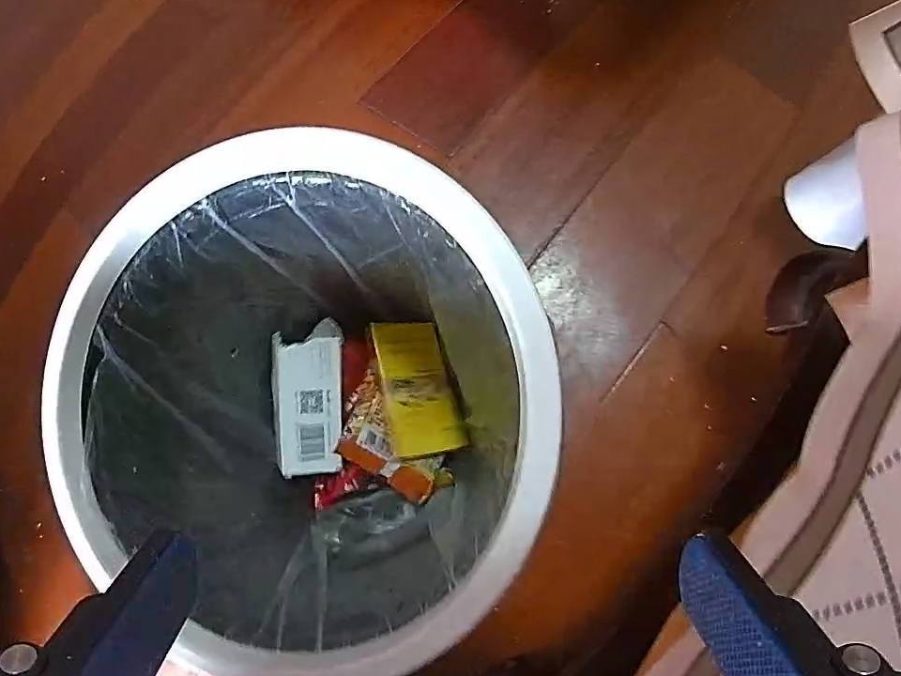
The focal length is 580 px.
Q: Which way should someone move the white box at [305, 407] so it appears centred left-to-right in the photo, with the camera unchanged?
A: right
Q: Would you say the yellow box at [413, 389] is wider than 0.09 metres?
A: No.
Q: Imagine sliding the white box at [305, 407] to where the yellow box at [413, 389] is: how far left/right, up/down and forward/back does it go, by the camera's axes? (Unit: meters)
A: 0.08 to the right, then 0.01 up, then 0.01 forward
